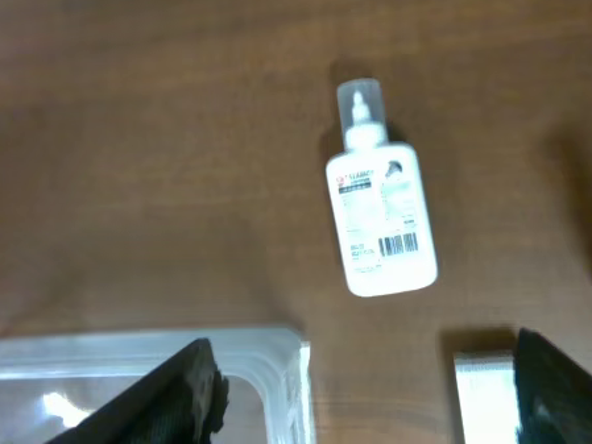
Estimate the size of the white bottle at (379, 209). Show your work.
Real size ~ 14.9 cm
Edges: (355, 81), (395, 292)
Size in pixels = sqrt((395 - 355)**2 + (292 - 81)**2) = 215 px
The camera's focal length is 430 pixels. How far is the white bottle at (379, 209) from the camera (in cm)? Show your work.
Depth = focal length * real size / size in pixels = 430 * 14.9 / 215 = 29.8 cm
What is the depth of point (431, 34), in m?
0.308
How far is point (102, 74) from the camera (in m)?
0.354
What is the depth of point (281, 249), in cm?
32.9
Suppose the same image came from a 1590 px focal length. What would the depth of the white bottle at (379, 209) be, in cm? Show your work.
Depth = focal length * real size / size in pixels = 1590 * 14.9 / 215 = 110.2 cm
